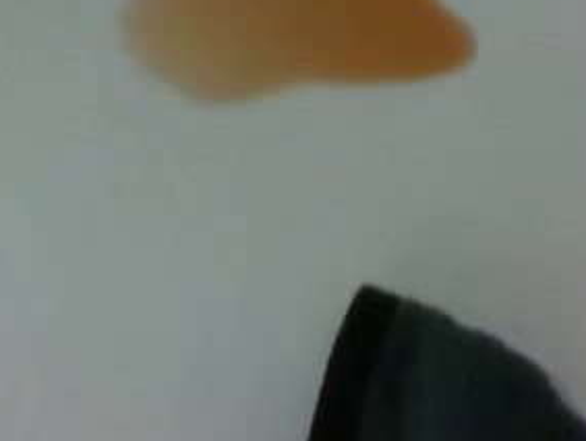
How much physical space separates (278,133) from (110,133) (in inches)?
1.61

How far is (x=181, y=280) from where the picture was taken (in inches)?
11.10

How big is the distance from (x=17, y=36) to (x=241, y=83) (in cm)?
6.1

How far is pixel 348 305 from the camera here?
0.275m

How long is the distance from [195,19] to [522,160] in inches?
3.44

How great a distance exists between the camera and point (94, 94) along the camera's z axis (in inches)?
11.95

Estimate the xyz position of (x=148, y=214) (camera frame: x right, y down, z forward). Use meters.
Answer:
(-0.034, -0.001, 0.289)

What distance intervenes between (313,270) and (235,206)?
0.024m

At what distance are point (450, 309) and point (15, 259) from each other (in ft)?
0.329

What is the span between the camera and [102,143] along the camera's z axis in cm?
29.8

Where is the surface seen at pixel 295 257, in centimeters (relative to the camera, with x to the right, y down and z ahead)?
(0.0, 0.8, 28.0)

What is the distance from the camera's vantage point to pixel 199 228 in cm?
28.6

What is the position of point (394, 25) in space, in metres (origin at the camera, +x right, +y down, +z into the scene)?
(0.024, -0.046, 0.299)

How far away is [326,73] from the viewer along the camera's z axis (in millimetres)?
297

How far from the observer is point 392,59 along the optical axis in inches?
11.63

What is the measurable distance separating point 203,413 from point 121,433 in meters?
0.019

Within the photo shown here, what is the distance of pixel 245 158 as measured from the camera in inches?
11.46

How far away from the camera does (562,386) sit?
0.263 meters
